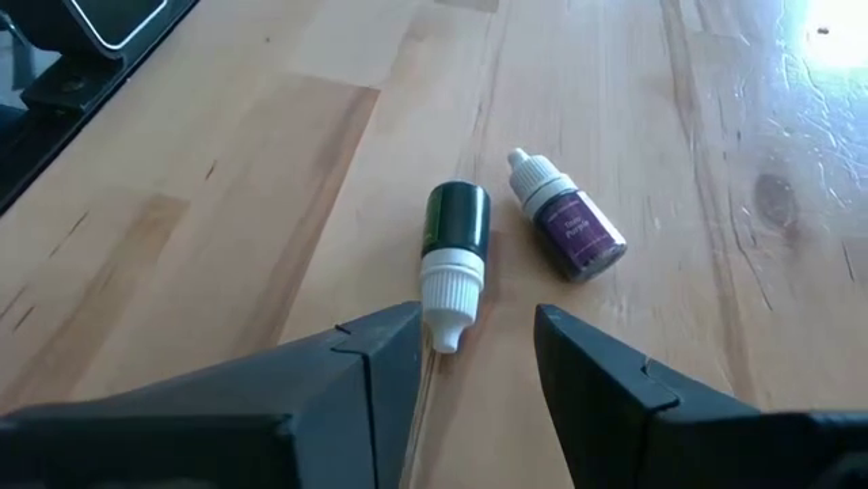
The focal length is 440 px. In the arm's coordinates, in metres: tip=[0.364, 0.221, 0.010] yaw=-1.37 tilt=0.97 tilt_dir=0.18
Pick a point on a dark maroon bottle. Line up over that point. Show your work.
Dark maroon bottle: pixel (573, 226)
Going straight down, the gripper lands at: (477, 348)
Offset right in the picture ≈ 0.029 m
Offset up in the picture ≈ 0.032 m
Picture right, in the arm's axes = (cos(yaw), sin(yaw)) = (cos(-1.37), sin(-1.37)) = (0.199, -0.980)
Picture up, in the arm's axes = (-sin(yaw), cos(yaw)) = (0.980, 0.199)
Move = offset right × picture right + offset up × picture up = 0.029 × (0.199, -0.980) + 0.032 × (0.980, 0.199) = (0.037, -0.022) m
Target = tip + move = (0.364, 0.221) + (0.037, -0.022) = (0.401, 0.199) m
Length of the move = √(0.037² + (-0.022)²) = 0.043 m
Lined up to begin with (within 0.02 m)? 0.043 ≥ 0.02, so no
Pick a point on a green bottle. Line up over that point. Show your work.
Green bottle: pixel (455, 243)
Going straight down, the gripper lands at: (477, 348)
Offset right in the picture ≈ -0.006 m
Offset up in the picture ≈ 0.024 m
Picture right, in the arm's axes = (cos(yaw), sin(yaw)) = (cos(-1.37), sin(-1.37)) = (0.199, -0.980)
Picture up, in the arm's axes = (-sin(yaw), cos(yaw)) = (0.980, 0.199)
Move = offset right × picture right + offset up × picture up = -0.006 × (0.199, -0.980) + 0.024 × (0.980, 0.199) = (0.022, 0.011) m
Target = tip + move = (0.364, 0.221) + (0.022, 0.011) = (0.386, 0.232) m
Length of the move = √(0.022² + 0.011²) = 0.025 m
Lined up to begin with (within 0.02 m)? 0.025 ≥ 0.02, so no
